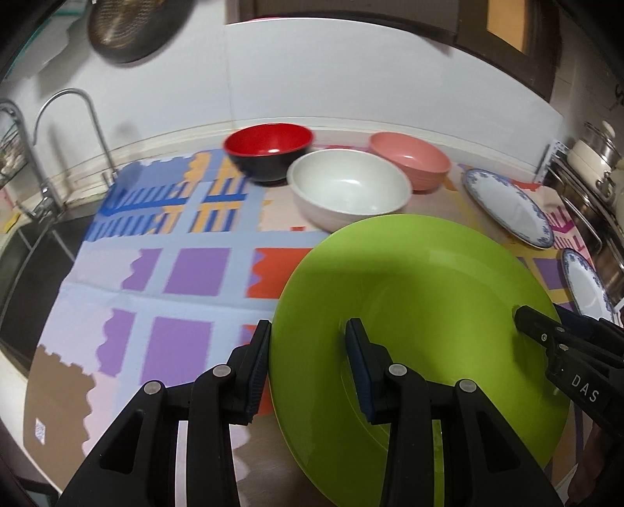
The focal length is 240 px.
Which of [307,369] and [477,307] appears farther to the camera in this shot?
[477,307]

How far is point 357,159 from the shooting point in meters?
0.272

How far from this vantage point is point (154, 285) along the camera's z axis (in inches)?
8.15

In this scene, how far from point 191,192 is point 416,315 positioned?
32.2cm

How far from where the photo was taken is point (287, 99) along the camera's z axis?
1.065 ft

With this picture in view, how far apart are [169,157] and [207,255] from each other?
277mm

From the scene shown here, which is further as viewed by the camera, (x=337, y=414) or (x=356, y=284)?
(x=356, y=284)

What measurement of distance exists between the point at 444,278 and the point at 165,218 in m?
0.318

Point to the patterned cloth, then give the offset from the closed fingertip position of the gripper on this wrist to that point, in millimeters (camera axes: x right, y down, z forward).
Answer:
[164,281], offset (-146, -19, 79)

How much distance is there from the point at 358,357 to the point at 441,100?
453 millimetres

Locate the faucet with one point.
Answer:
(95,121)

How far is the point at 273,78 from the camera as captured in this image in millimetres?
294

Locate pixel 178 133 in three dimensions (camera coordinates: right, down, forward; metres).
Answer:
(-0.242, -0.244, 0.348)

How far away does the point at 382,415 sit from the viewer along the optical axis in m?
0.065

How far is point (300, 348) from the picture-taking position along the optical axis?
10.9 centimetres

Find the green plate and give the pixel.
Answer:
(421, 281)

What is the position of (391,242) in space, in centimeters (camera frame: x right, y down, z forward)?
(5.6, -1.6, 15.7)

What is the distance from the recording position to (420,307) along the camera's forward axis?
0.141 m

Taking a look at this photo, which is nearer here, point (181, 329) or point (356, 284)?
point (356, 284)

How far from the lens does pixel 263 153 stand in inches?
12.72
